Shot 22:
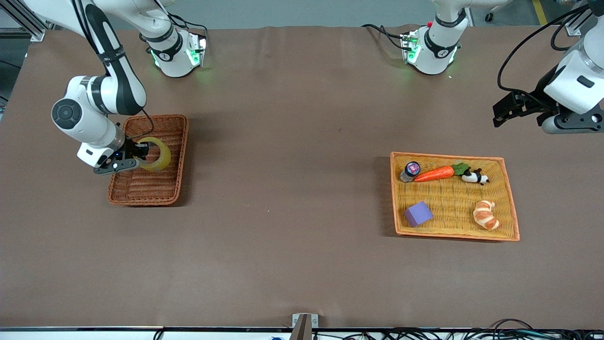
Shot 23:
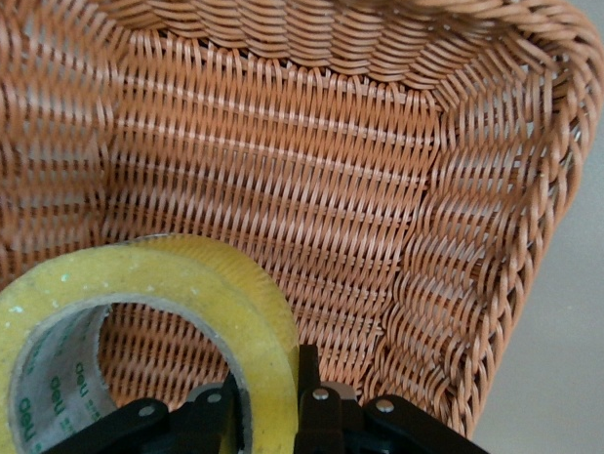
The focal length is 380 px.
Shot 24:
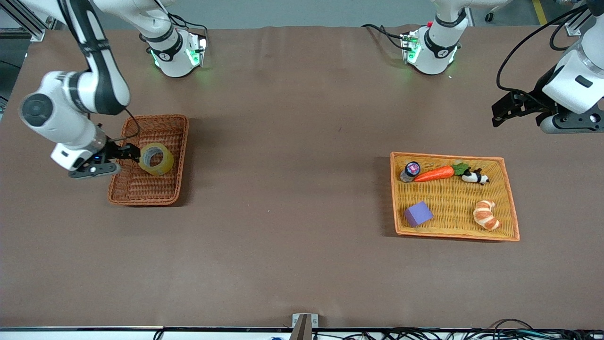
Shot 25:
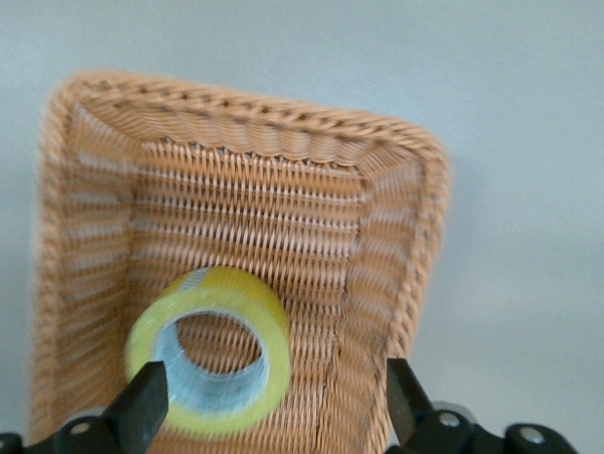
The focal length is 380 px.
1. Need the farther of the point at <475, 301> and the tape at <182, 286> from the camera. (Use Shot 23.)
the point at <475, 301>
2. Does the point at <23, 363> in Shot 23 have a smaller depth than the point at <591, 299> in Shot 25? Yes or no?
yes
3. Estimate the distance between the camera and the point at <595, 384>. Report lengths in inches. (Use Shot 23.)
9.5 in
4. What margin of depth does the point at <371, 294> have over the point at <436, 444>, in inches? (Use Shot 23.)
5.0 in
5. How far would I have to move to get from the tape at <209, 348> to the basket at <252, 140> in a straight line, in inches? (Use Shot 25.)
6.6 in
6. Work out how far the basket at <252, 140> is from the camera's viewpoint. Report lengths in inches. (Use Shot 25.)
10.1 in
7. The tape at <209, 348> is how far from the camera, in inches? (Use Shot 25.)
11.9 in
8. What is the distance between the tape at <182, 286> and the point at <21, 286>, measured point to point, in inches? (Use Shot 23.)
2.0 in
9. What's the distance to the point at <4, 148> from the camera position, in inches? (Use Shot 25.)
10.5 in
